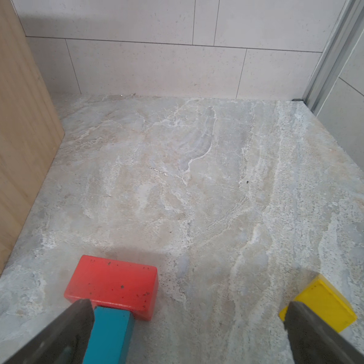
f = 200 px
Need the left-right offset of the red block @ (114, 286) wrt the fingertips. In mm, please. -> left: 54 millimetres
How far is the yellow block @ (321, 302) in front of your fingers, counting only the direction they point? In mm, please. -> ~38 millimetres
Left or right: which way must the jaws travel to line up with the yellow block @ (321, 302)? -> right
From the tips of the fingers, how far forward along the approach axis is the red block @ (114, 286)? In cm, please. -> ~3.7 centimetres
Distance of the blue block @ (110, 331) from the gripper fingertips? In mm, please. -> ~71 millimetres
